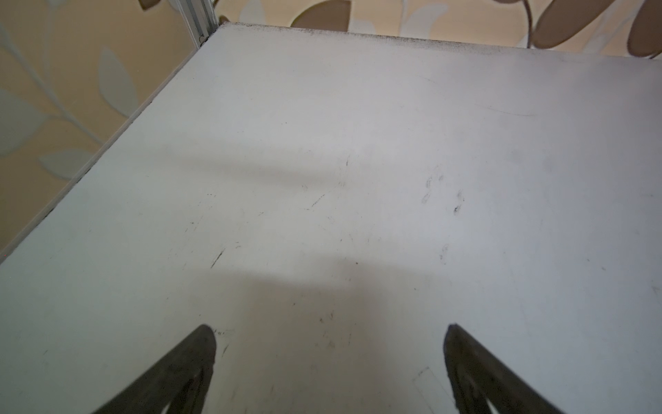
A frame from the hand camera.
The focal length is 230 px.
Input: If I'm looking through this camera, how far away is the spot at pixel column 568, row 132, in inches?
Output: Its depth is about 9.0 in.
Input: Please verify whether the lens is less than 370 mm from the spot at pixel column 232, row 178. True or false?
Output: True.
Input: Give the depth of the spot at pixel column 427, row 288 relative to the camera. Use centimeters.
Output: Roughly 15.0 cm from the viewpoint.
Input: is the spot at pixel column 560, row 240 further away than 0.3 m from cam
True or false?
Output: False.
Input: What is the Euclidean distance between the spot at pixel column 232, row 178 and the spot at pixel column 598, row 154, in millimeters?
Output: I get 333 mm.
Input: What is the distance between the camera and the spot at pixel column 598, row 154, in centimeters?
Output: About 21.4 cm from the camera.
